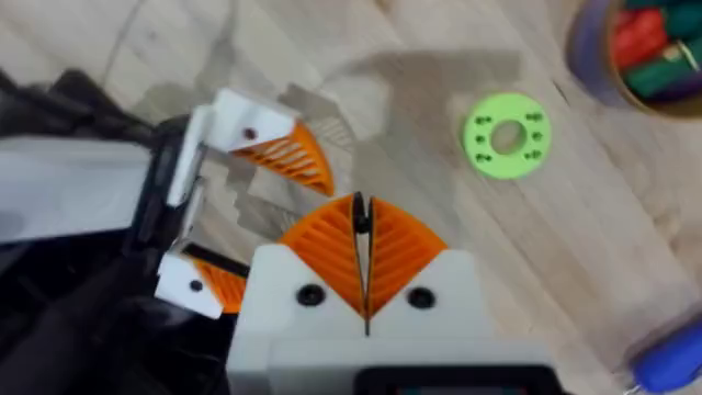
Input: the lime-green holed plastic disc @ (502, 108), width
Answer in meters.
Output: 0.089 meters
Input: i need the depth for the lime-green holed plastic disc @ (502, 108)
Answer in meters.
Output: 0.410 meters
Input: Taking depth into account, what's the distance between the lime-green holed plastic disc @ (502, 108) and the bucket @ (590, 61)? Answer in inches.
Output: 3.3 inches
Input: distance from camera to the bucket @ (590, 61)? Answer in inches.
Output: 14.0 inches
